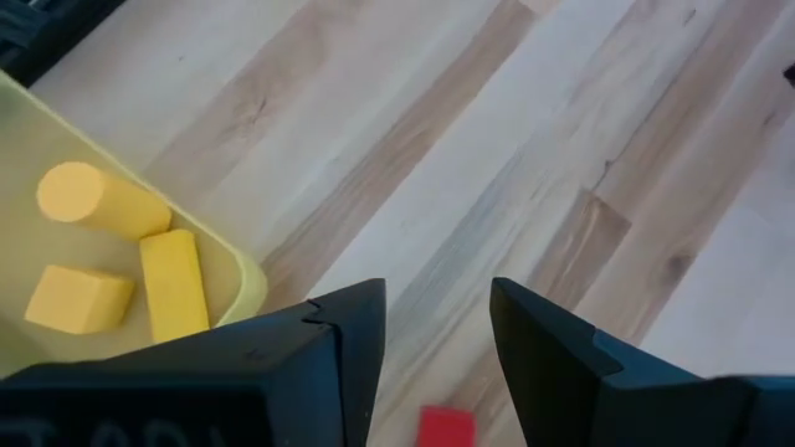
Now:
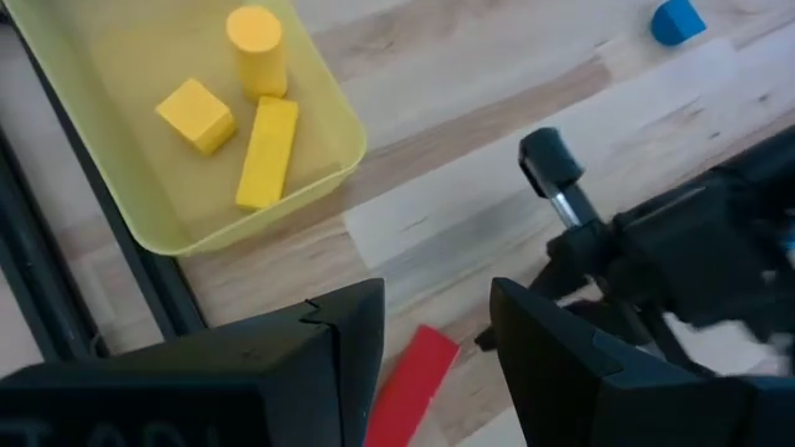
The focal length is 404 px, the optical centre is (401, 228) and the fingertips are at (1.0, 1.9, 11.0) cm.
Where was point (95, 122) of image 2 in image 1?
out of view
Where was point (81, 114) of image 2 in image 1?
out of view
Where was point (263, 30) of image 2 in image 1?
[82, 188]
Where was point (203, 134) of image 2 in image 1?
[87, 319]
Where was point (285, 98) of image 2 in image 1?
[170, 229]
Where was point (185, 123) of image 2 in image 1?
[63, 319]
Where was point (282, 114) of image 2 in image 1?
[172, 249]
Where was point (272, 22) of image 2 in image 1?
[88, 175]
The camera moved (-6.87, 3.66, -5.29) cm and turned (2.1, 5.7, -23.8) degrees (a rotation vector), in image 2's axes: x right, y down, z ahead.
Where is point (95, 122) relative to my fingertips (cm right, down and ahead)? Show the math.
In image 1: out of view, so can't triangulate
Estimated depth ≈ 22.1 cm
Right of the camera ≈ -17.0 cm
Down from the camera ≈ -5.9 cm
From the fingertips = (right, down, depth) − fingertips = (-17.0, -5.9, 22.1) − (1.0, 1.9, 11.0) = (-18.0, -7.8, 11.1) cm
Between the fingers? no
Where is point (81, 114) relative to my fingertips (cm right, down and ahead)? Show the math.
In image 1: out of view, so can't triangulate
Estimated depth ≈ 20.4 cm
Right of the camera ≈ -16.4 cm
Down from the camera ≈ -5.8 cm
From the fingertips = (right, down, depth) − fingertips = (-16.4, -5.8, 20.4) − (1.0, 1.9, 11.0) = (-17.4, -7.7, 9.4) cm
Between the fingers? no
